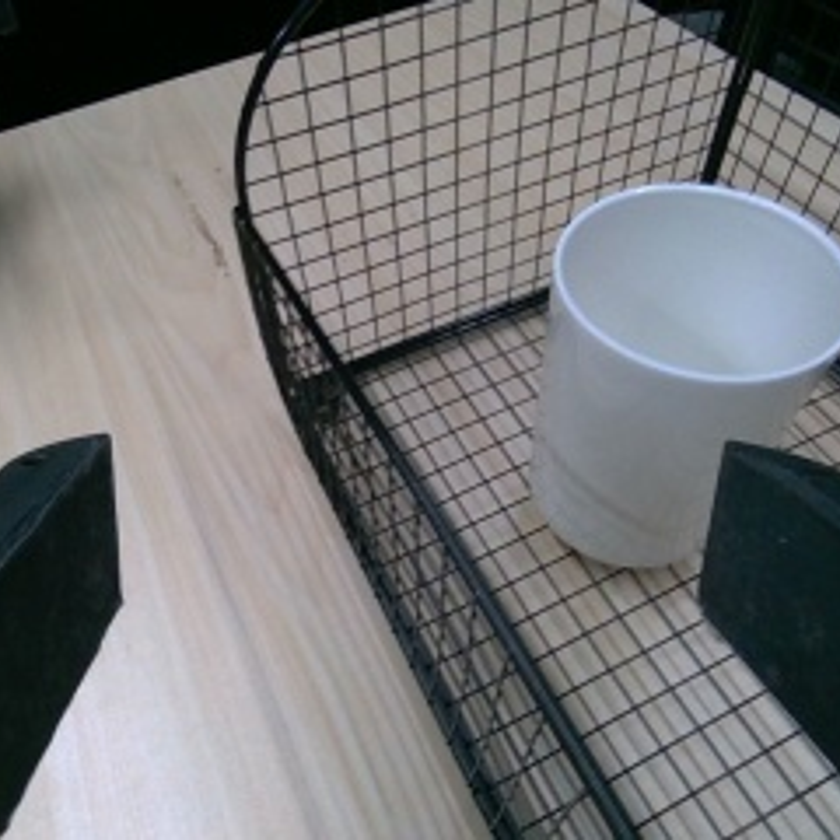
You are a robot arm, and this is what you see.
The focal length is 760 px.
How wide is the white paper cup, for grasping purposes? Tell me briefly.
Looks like 6.9 cm.
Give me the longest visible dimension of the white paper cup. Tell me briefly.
close to 11.3 cm
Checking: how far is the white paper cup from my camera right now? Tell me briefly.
Around 23.5 cm.
